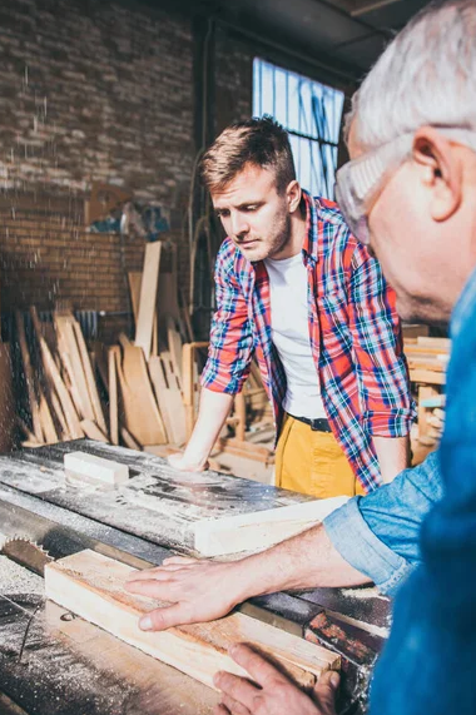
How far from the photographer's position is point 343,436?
2493 millimetres

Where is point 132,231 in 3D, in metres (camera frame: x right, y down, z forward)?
(-1.29, -1.54, 7.39)

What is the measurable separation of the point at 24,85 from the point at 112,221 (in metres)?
1.66

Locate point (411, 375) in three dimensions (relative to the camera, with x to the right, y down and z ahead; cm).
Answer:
(138, 14, 484)

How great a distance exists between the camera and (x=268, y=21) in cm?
842

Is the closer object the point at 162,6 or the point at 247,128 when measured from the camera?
the point at 247,128

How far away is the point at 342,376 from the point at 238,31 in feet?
24.1

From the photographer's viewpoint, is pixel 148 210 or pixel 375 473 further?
pixel 148 210

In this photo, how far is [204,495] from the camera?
6.75ft

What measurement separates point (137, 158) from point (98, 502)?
6.21 metres

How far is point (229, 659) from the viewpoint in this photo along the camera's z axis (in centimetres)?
111

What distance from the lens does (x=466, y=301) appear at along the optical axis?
555 millimetres

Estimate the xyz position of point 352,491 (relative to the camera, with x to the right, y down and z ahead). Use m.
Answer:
(0.50, 0.59, 2.67)

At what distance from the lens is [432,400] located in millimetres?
4799

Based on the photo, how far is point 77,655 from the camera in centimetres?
122

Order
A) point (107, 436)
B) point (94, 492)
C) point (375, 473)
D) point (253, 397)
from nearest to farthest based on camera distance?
1. point (94, 492)
2. point (375, 473)
3. point (107, 436)
4. point (253, 397)

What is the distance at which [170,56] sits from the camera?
25.2 ft

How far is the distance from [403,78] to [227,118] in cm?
820

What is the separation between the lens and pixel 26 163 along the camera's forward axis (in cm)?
643

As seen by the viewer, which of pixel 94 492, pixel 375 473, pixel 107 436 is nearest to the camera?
pixel 94 492

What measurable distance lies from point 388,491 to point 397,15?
28.5 ft

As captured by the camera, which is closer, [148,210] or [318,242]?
[318,242]

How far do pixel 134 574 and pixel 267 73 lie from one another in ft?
29.1
